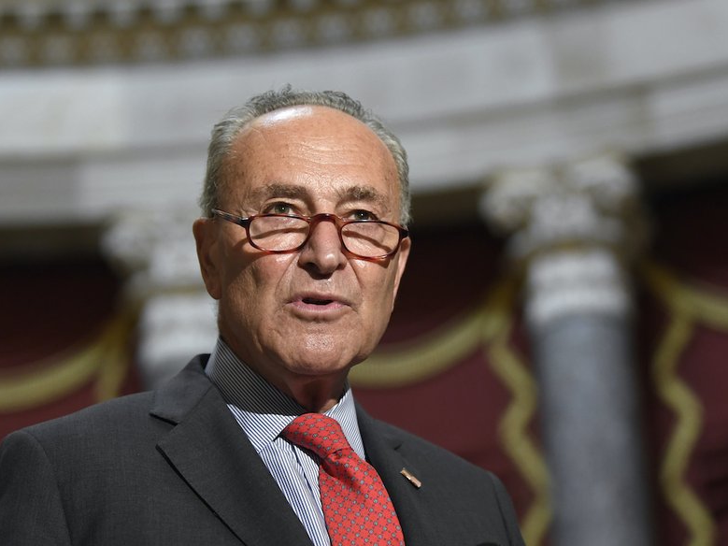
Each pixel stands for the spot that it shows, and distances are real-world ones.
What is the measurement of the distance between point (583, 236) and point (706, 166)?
0.83 meters

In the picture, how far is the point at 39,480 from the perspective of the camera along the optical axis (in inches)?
120

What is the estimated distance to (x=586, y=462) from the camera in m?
12.0

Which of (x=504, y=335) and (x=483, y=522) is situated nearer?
(x=483, y=522)

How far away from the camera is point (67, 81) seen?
577 inches

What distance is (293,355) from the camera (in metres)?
3.25

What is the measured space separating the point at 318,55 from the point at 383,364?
6.07ft

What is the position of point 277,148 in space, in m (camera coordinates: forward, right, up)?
(3.40, -0.12, 0.17)

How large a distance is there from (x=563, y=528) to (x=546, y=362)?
3.59 ft

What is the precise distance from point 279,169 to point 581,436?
29.0ft

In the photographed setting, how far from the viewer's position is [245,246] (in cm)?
338

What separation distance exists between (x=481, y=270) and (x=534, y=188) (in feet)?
4.27

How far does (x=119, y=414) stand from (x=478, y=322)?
10.7 metres

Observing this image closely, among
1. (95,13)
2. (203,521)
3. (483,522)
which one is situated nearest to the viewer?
(203,521)

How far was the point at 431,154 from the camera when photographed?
13498mm

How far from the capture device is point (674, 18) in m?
13.3

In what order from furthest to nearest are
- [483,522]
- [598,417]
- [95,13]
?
[95,13]
[598,417]
[483,522]

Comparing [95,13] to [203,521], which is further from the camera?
[95,13]

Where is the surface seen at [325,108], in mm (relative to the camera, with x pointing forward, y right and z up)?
(3551, -54, 233)

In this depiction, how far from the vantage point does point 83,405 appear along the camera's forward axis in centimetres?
1442

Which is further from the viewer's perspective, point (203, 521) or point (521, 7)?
point (521, 7)

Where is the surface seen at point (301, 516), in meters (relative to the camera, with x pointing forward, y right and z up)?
(3.17, -0.08, -0.31)

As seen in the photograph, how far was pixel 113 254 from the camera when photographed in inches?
542
